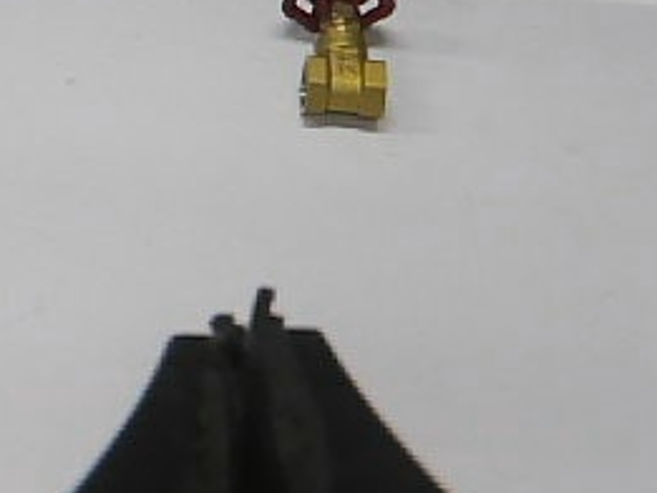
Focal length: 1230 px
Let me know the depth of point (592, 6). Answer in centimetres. 60.8
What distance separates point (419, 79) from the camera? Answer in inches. 21.6
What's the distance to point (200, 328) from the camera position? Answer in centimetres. 43.6
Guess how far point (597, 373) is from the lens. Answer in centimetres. 44.9
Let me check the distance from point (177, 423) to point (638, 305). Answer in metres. 0.390
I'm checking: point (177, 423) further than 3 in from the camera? yes
